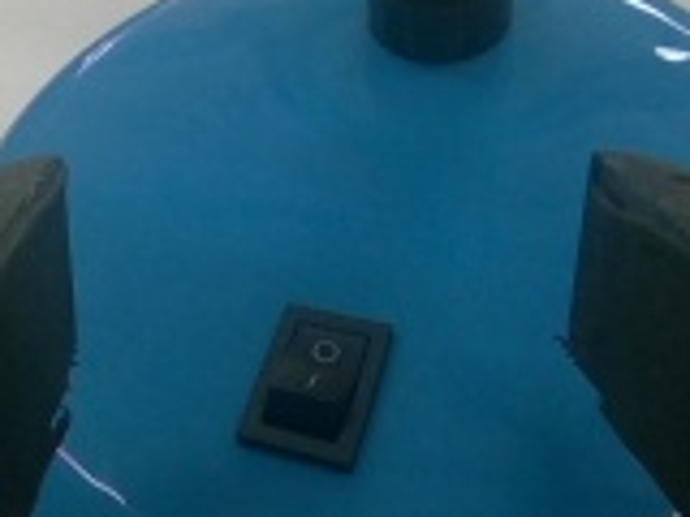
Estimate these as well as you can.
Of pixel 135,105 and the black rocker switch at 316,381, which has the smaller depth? black rocker switch at 316,381
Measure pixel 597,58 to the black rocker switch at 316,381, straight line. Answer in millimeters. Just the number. 77
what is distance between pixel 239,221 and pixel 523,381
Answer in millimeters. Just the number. 47
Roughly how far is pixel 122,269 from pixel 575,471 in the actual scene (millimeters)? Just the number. 68
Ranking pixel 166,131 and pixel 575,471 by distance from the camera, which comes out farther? pixel 166,131
